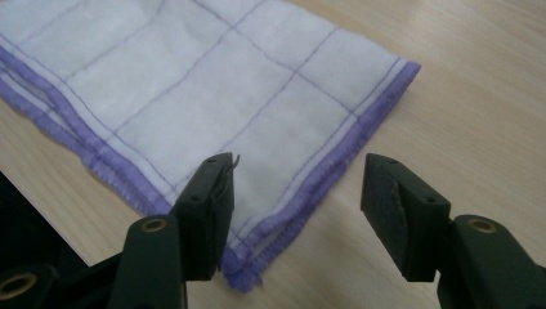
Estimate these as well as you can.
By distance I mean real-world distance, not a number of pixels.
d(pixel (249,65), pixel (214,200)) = 9.9 cm.
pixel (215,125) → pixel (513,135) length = 15.1 cm.
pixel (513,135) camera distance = 14.1 cm.
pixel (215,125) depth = 14.3 cm.
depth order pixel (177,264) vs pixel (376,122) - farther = Pixel (376,122).
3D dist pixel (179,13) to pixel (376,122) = 12.9 cm.
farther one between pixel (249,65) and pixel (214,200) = Pixel (249,65).
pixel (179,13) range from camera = 16.4 cm.
